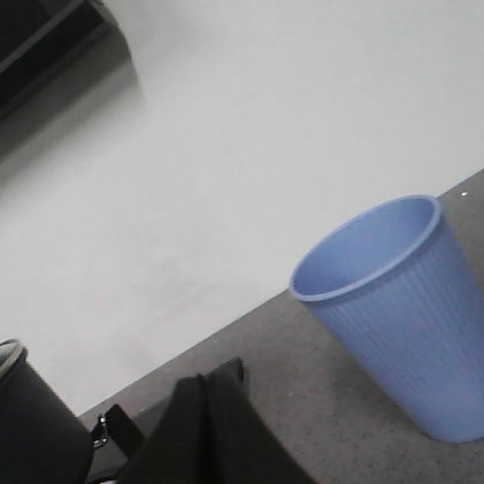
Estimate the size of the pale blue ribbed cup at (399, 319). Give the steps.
True span ≈ 12.3 cm
Edges: (352, 220), (457, 442)
Apparent span = sqrt((457 - 352)^2 + (442 - 220)^2) = 246 px
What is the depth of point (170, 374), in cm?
59.1
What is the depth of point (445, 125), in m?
0.52
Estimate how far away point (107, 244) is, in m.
0.59
